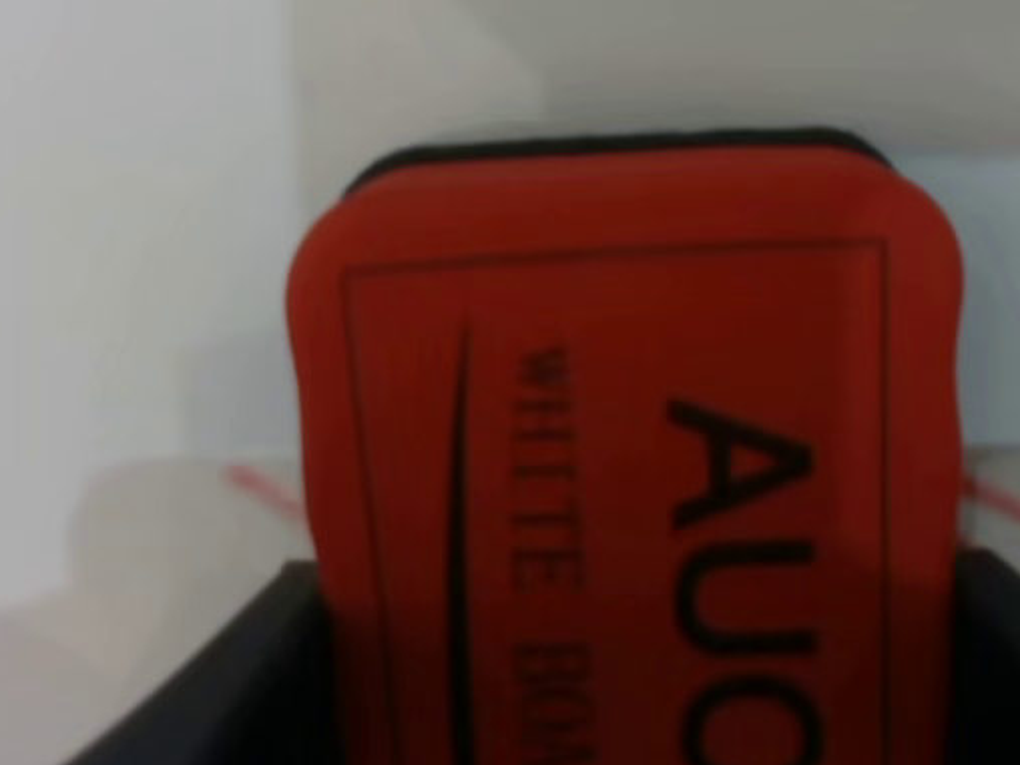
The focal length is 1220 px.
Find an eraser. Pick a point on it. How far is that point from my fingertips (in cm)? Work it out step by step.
Where the fingertips would meet: pixel (632, 612), depth ~ 12.0 cm
Eraser: pixel (623, 488), depth ~ 9.2 cm
Forward = object depth - fingertip depth = 9.2 - 12.0 = -2.8 cm
Right of the fingertips ~ -0.1 cm
Down from the fingertips ~ -1.6 cm
Total distance = sqrt(forward**2 + right**2 + down**2) = sqrt((-2.8)**2 + (-0.1)**2 + (-1.6)**2) = 3.2 cm
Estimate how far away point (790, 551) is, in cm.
9.4
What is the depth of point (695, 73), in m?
0.119
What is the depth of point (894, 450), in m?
0.092
